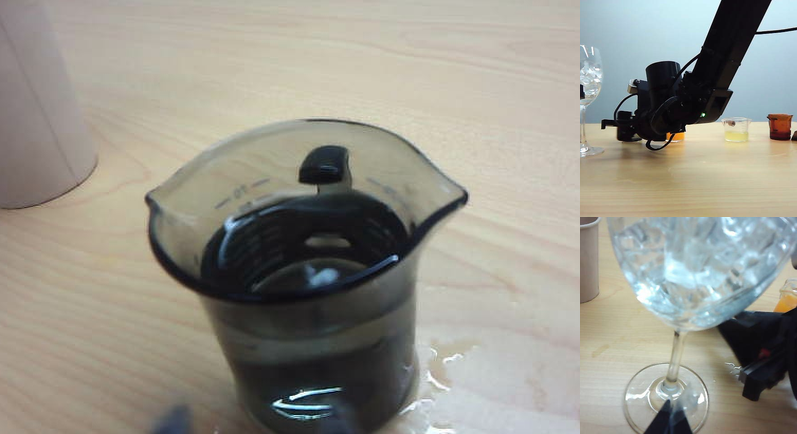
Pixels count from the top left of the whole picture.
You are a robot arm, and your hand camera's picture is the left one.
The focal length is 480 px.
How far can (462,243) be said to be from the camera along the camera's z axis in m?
0.163

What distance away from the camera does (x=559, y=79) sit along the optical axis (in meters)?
0.237

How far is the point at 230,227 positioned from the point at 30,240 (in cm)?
13.0

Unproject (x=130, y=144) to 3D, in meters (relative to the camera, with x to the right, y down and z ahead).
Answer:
(-0.083, -0.038, 0.252)

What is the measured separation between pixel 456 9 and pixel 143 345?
300mm

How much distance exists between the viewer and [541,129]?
207 mm

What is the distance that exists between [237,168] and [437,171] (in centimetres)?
10.4

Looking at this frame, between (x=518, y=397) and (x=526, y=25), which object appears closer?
(x=518, y=397)

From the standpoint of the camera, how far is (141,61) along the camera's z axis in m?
0.342

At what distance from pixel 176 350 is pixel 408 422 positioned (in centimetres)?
7.0

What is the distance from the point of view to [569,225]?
0.162 m

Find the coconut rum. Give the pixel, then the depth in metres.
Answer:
(310, 378), 0.103 metres

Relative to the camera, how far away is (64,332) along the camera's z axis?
159 millimetres

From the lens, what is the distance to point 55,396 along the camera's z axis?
0.141 meters

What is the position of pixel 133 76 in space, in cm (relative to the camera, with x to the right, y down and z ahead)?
(-10.3, -9.3, 32.3)

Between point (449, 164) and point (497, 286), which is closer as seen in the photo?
point (497, 286)

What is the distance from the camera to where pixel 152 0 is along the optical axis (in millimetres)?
463

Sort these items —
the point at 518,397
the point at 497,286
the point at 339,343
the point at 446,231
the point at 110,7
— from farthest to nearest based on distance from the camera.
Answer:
1. the point at 110,7
2. the point at 446,231
3. the point at 497,286
4. the point at 518,397
5. the point at 339,343
